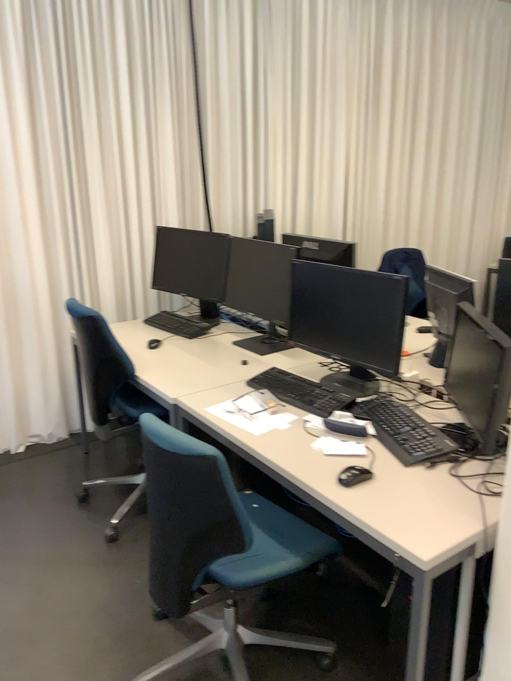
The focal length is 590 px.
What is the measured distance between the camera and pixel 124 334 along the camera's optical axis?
3.07 m

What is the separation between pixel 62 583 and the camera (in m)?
2.33

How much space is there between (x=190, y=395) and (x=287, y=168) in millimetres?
2266

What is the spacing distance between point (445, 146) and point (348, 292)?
3275mm

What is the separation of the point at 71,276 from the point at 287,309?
4.97 feet

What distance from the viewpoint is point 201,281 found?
3131mm

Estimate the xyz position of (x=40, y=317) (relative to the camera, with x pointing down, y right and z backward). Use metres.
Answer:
(-0.13, -1.21, -3.31)

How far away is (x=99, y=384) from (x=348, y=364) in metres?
1.06

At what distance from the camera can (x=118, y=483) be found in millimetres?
3006

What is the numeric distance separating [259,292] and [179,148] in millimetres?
1295

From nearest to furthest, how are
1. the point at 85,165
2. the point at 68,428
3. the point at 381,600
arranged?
the point at 381,600
the point at 85,165
the point at 68,428

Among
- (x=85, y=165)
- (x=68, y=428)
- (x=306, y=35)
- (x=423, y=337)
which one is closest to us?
(x=423, y=337)

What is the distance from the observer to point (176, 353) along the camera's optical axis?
277 centimetres

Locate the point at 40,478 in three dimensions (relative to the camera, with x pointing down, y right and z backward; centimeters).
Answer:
(72, -113, -310)

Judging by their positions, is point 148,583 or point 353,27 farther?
point 353,27

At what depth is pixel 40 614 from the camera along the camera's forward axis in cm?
217

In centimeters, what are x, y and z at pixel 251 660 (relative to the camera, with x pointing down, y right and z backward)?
(108, -1, -199)

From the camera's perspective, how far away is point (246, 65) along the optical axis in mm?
3670

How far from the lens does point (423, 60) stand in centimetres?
451

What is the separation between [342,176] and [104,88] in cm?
184

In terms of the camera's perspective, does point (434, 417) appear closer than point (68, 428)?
Yes

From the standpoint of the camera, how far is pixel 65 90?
3118mm

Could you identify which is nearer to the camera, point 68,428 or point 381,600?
point 381,600
